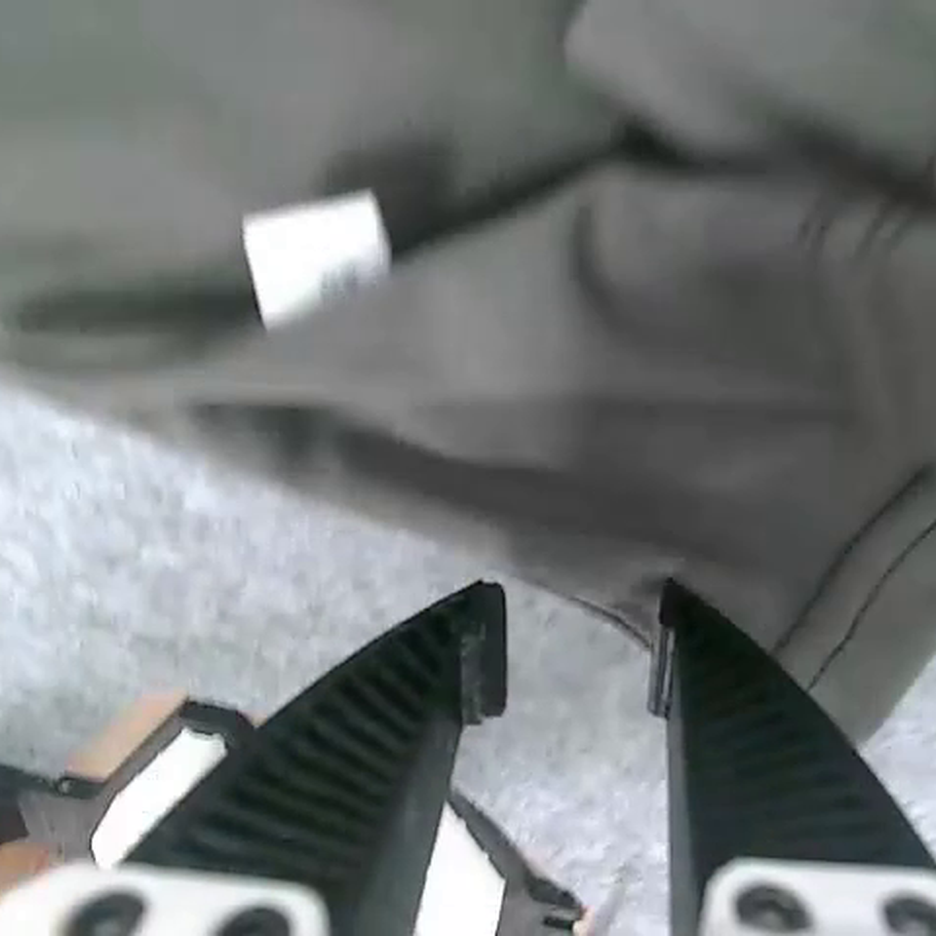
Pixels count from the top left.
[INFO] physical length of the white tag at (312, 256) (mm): 23
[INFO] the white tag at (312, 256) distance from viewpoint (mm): 135
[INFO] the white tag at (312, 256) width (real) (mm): 14
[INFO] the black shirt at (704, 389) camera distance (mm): 140
